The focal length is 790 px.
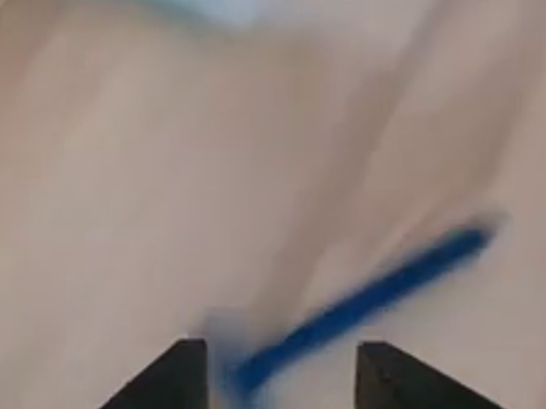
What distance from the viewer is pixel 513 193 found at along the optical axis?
299 mm

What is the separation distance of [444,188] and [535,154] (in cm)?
4.2

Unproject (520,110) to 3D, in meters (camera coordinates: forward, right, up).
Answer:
(0.313, 0.094, 0.036)

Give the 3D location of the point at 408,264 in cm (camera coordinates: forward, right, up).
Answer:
(27.1, 4.5, -2.0)

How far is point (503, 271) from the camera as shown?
0.942 feet

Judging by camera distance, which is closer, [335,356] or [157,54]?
[335,356]

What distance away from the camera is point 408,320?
0.889 feet

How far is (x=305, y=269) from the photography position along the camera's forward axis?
26.7cm

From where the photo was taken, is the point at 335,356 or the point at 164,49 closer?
the point at 335,356

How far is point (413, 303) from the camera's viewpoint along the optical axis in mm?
274

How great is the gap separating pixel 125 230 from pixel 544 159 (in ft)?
0.530

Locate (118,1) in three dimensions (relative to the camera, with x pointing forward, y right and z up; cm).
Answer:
(28.3, -5.6, 7.3)

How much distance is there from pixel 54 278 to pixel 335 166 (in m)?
0.105

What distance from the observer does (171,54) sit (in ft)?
0.924

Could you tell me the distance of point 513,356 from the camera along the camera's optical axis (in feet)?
0.908

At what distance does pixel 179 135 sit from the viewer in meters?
0.272

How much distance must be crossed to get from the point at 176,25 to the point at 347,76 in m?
0.065

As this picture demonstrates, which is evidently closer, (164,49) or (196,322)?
(196,322)

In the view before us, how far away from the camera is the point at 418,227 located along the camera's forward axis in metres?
0.284

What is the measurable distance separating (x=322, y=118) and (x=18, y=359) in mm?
135

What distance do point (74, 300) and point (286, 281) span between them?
7.0cm
